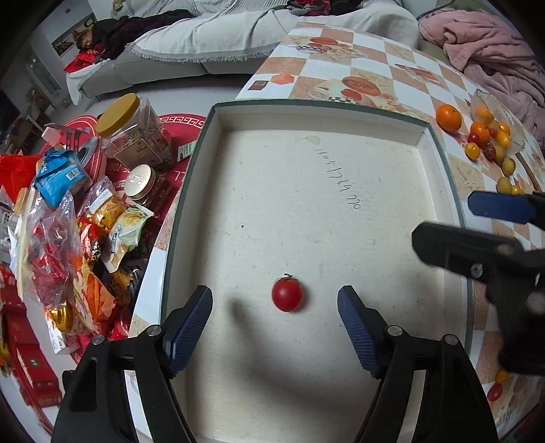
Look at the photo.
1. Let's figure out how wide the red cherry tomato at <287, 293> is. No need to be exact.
Approx. 2 centimetres.
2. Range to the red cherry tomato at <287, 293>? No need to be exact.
Approx. 12 centimetres.
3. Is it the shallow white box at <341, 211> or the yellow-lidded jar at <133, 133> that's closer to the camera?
The shallow white box.
